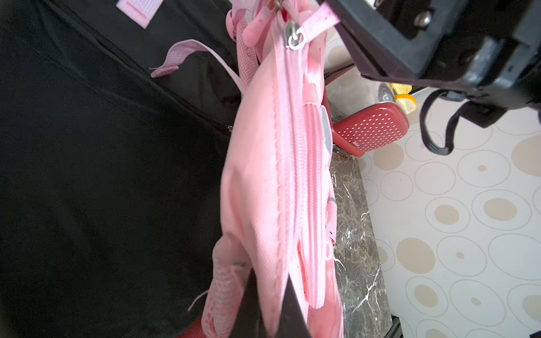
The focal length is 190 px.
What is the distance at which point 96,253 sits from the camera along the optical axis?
0.404 feet

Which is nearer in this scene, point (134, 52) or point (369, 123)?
point (134, 52)

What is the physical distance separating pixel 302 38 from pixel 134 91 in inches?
6.27

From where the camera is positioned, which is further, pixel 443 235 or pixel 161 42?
pixel 443 235

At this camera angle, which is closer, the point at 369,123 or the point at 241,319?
the point at 241,319

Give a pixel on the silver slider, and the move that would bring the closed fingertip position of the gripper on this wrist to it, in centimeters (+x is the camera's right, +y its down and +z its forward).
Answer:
[294, 36], offset (1.2, -10.9, -0.6)

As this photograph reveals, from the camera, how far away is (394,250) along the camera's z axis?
67.9 cm

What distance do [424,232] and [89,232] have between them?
32.74 inches

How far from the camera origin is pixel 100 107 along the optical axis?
15.1cm

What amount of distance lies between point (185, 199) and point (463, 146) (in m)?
0.822

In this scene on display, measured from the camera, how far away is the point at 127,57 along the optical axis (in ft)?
0.562

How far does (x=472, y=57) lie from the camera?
7.0 centimetres

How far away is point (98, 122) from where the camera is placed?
0.483 feet

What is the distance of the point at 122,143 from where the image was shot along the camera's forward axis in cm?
15.6

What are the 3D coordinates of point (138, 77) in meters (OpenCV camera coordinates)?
(-0.120, -0.078, 0.174)

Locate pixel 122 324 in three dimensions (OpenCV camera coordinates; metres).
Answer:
(-0.092, 0.092, 0.119)

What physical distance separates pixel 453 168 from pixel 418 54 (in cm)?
75.3

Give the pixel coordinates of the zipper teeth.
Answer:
[298, 164]

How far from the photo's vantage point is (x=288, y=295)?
2.42 inches
